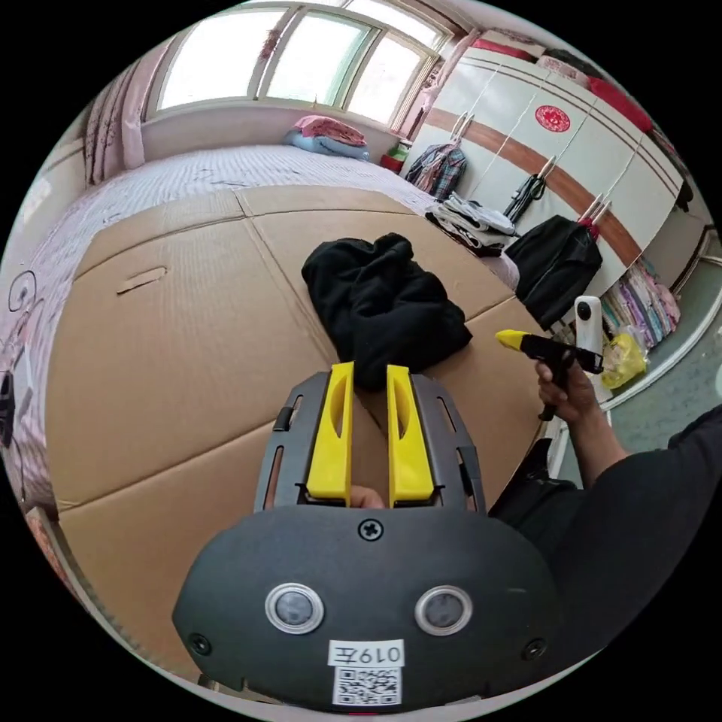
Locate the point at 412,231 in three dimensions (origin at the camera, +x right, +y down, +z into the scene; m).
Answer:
(0.166, -0.454, 0.615)

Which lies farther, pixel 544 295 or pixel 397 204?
pixel 544 295

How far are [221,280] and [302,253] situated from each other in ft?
0.551

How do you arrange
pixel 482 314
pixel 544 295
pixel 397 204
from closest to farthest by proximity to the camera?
pixel 482 314 → pixel 397 204 → pixel 544 295

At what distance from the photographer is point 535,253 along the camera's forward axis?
4.053 feet

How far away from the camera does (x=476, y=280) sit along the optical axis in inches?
21.93

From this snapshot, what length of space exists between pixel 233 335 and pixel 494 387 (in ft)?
1.416

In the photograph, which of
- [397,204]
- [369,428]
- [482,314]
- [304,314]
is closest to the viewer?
[369,428]

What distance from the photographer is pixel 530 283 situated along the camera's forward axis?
137.0 centimetres

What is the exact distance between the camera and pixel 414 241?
0.564 m

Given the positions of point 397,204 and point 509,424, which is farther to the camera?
point 397,204

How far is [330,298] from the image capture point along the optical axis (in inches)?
11.64

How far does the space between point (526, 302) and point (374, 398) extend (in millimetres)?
1907

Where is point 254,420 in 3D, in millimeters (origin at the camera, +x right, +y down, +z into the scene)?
(-118, 58, 208)

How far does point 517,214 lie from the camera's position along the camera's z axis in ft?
4.149

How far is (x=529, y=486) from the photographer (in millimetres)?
237

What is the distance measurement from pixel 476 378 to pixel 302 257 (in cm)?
39.3

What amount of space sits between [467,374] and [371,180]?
1.342 metres

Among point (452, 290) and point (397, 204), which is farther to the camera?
point (397, 204)

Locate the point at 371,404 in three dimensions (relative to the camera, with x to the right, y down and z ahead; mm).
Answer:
(10, 45, 253)

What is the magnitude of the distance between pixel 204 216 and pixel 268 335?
1.443 ft

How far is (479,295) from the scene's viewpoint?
508 mm

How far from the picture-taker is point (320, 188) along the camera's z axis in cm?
62.8
